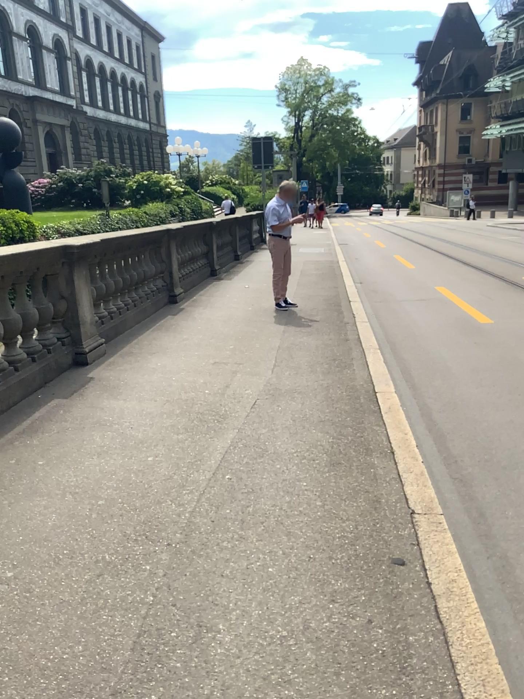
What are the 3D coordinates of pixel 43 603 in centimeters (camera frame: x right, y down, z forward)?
(-78, 94, 208)

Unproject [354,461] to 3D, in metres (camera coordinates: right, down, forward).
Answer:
(0.52, 0.66, 3.22)

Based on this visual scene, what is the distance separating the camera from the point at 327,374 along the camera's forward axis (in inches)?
192

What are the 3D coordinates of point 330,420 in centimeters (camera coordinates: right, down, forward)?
(46, 52, 384)

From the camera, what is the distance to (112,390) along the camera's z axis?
4.32m

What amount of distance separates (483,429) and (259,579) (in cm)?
220

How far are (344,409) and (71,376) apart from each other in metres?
2.18

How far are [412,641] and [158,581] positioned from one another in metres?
0.94

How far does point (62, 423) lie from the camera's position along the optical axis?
371cm

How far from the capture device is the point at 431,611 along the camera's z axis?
6.74 ft

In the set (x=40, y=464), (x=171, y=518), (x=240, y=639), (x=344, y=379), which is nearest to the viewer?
(x=240, y=639)

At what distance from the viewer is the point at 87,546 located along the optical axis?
2.42 m

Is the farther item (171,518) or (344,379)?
(344,379)

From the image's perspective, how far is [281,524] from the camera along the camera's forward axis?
260 cm

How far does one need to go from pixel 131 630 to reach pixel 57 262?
3.56m

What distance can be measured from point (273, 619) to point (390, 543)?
2.26ft

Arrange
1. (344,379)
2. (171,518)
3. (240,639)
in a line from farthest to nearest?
(344,379)
(171,518)
(240,639)

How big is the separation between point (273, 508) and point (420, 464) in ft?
3.40

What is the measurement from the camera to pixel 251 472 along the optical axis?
3100mm

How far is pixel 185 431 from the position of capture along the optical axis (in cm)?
362

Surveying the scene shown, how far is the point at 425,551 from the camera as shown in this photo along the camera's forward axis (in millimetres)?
2398
